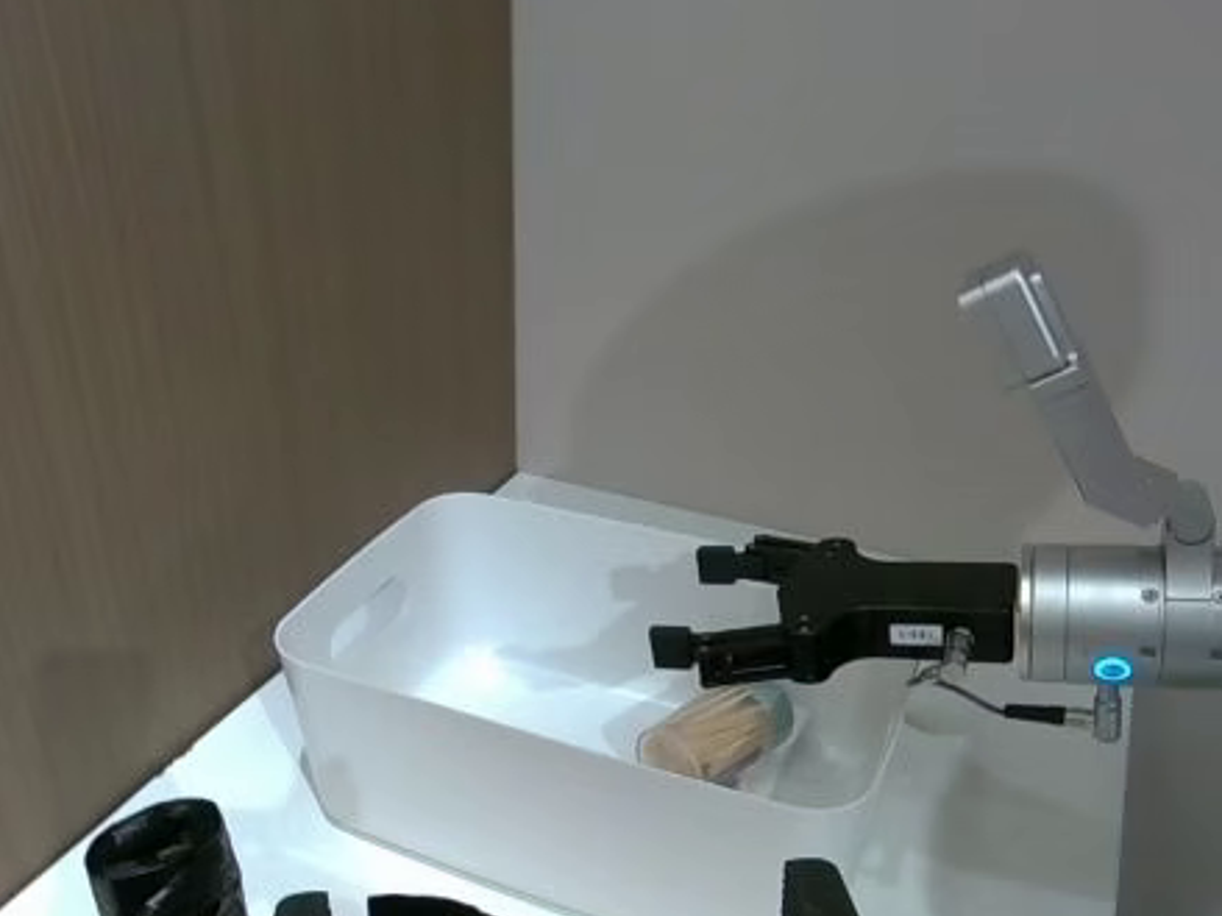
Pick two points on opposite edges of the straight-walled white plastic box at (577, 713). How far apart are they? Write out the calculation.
Physical span ≈ 21.7 cm
Opposite edges: (515, 890), (643, 528)
Span in the image = √((643 − 515)² + (890 − 528)²) = 384 px
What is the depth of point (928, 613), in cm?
44.8
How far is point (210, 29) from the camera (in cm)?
54.2
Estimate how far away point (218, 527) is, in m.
0.636
